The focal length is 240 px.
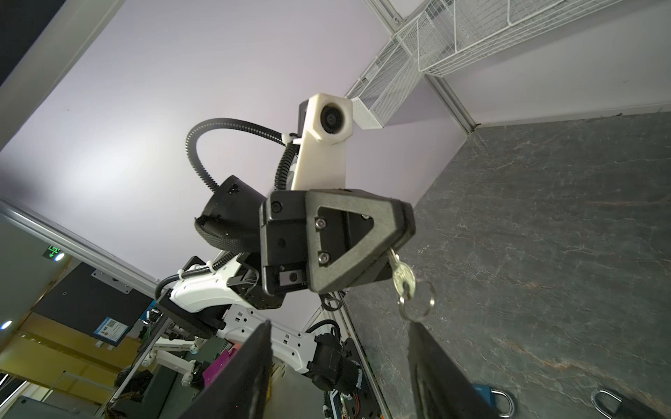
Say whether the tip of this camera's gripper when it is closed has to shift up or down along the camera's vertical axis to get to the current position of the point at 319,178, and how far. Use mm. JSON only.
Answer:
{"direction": "up", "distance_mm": 68}

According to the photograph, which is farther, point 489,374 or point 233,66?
point 233,66

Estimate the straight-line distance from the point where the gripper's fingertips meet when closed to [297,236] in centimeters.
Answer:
8.4

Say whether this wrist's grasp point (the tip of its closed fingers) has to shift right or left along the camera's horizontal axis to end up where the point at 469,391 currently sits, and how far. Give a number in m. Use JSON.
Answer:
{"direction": "right", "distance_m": 0.035}

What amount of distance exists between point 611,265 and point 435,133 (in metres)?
0.578

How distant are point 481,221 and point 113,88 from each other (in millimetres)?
949

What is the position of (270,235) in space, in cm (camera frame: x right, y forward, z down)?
(-4.7, 16.2, 2.1)

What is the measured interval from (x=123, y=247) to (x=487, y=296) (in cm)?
91.2

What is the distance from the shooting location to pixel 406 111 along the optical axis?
0.788m

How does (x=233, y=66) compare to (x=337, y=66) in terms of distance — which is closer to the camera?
(x=233, y=66)

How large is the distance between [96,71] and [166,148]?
21.2cm

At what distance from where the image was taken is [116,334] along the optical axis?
0.730 metres

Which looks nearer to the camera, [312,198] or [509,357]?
[312,198]

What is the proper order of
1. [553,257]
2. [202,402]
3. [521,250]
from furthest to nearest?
[521,250], [553,257], [202,402]

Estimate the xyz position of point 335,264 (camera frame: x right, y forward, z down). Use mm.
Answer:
(-2, 141, 35)

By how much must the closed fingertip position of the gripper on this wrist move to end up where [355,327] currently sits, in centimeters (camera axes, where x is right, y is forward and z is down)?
(4.7, 56.7, 28.0)

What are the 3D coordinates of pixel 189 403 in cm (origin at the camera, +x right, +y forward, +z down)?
(-3.9, 6.0, 4.8)

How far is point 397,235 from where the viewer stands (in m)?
0.112

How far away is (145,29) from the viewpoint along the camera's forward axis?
0.576 m

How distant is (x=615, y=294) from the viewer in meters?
0.321

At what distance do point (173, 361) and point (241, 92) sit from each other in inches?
48.71

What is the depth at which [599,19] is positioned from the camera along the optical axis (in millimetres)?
409

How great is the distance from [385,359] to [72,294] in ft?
2.920

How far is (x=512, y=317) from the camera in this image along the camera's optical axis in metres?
0.396

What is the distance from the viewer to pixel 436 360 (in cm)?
7.1

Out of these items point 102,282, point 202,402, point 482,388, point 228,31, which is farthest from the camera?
point 102,282

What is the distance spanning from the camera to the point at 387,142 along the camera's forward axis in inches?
31.03
